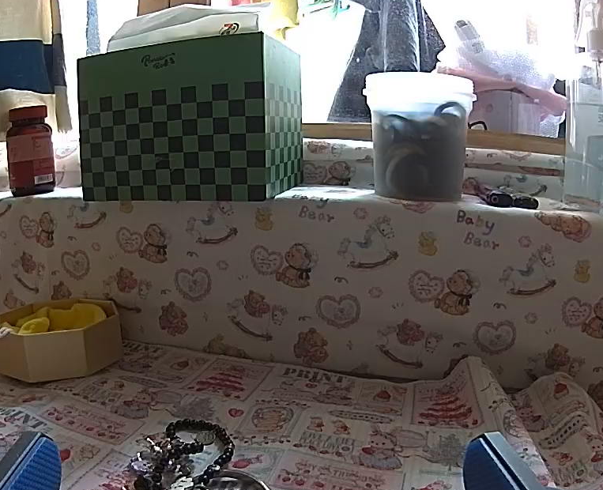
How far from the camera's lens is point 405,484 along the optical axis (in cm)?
24.9

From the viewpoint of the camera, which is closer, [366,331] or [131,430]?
[131,430]

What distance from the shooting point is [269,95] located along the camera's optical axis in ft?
1.196

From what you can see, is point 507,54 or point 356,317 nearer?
point 356,317

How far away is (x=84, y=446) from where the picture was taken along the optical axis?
10.39 inches

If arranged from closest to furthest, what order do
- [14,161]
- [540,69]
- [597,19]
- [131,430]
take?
1. [131,430]
2. [597,19]
3. [14,161]
4. [540,69]

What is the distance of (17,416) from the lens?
0.281m

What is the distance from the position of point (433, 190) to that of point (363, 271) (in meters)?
0.089

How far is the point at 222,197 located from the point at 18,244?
26.4cm

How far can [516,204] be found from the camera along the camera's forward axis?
37.5cm

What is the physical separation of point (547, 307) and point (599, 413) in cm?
9.8

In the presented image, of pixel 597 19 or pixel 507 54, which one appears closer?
pixel 597 19

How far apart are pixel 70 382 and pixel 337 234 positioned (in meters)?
0.246

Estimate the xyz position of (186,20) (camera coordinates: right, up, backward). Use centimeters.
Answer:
(-9.7, 20.2, -39.1)

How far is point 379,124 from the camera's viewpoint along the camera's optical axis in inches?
15.65

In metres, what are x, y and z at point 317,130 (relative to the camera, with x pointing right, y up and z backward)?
(0.019, 0.129, -0.539)

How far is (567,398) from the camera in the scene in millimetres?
310

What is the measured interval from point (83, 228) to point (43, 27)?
254mm

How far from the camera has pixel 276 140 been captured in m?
0.388

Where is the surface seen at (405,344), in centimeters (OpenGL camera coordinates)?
(8.7, -8.1, -39.4)

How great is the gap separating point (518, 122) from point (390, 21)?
380 mm

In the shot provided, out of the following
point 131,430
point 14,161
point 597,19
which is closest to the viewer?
point 131,430

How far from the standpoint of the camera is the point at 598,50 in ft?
1.168
